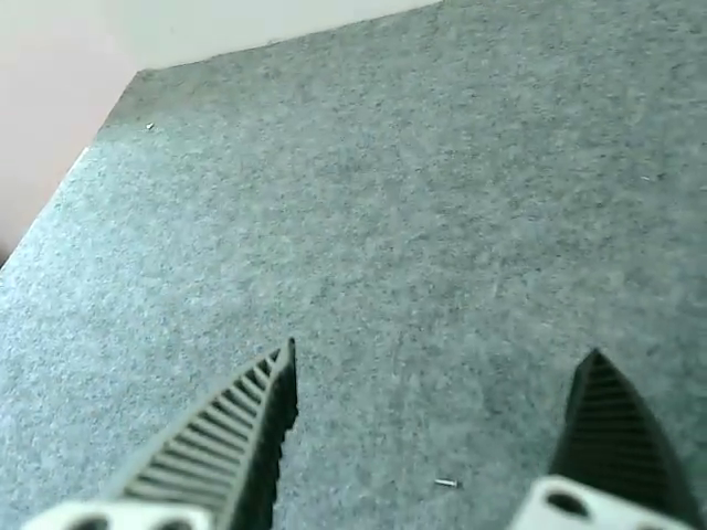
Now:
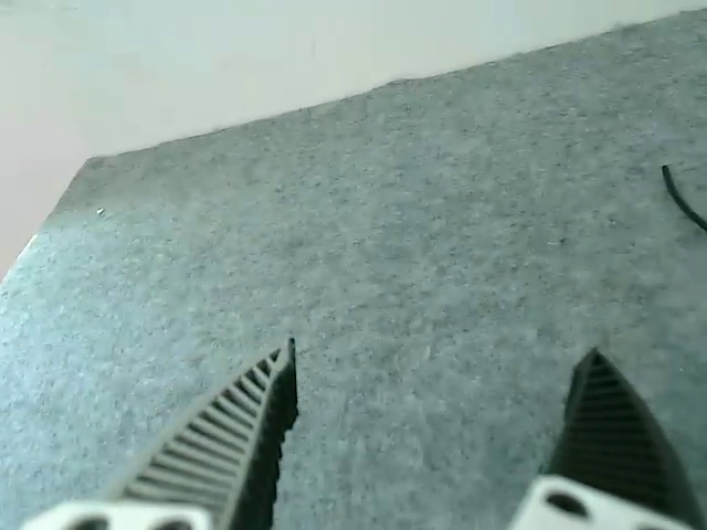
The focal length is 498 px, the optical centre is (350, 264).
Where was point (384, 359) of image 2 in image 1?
[445, 294]
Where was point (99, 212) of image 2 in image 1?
[149, 127]
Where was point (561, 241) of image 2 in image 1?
[659, 176]
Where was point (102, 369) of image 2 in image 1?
[151, 285]
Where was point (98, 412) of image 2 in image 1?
[147, 327]
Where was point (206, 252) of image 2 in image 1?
[257, 172]
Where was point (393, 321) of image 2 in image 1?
[457, 255]
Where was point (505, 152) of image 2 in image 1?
[598, 73]
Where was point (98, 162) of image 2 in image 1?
[149, 75]
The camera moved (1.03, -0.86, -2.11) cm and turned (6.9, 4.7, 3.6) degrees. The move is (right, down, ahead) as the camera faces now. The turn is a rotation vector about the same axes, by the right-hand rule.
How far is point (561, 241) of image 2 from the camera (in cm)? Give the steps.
In image 1: (659, 176)
Lens distortion: small
Corrected for the turn = (659, 176) rotated by (-6.9, -4.7, -3.6) degrees = (597, 223)
Disparity in x = 597 - 561 = 36 px
Pixels from centre = 597 - 350 = 247 px
Depth = (focal length × move right - pixels from centre × move ahead) / disparity = (498 × 1.03 - 247 × (-2.11)) / 36 = (512.94 - (-521.17)) / 36 = 1034.11 / 36 = 28.7 cm
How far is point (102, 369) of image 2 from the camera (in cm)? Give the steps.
In image 1: (151, 285)
Lens distortion: small
Corrected for the turn = (151, 285) rotated by (-6.9, -4.7, -3.6) degrees = (102, 362)
Disparity in y = 362 - 369 = -7 px, too small to triangulate
Depth by eye ≈ 34.6 cm
